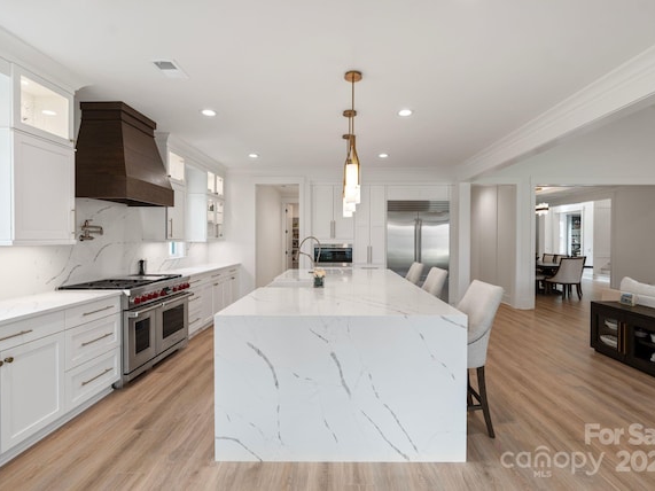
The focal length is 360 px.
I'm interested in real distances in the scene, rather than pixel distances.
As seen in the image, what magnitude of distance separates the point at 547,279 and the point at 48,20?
8974 millimetres

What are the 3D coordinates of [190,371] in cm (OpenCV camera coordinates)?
(-132, 122, 348)

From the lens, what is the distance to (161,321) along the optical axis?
3580 millimetres

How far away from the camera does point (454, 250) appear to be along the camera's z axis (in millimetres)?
6455

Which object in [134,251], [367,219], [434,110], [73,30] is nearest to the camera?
[73,30]

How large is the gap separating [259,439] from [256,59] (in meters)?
2.50

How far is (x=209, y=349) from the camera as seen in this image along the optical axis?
13.5 ft

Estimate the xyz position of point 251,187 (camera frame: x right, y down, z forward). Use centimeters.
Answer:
(-136, -104, 645)

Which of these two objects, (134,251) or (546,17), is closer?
(546,17)

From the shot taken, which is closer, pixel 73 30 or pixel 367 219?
pixel 73 30

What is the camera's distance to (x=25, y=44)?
2.37 m

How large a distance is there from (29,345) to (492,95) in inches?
154

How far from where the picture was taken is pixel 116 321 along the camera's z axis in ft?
9.87

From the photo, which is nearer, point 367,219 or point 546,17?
point 546,17

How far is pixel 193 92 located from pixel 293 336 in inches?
94.2

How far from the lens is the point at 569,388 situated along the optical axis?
2997mm

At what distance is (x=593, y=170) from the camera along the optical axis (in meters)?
6.03

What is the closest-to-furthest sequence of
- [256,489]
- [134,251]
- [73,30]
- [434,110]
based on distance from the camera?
[256,489] < [73,30] < [434,110] < [134,251]

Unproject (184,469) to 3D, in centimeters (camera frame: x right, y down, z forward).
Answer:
(-79, 124, 199)

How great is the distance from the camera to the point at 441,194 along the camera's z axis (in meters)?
6.45

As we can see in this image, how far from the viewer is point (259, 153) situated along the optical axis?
5.31m

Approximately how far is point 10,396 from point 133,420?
2.49ft

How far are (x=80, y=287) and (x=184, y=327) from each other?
1.28 m
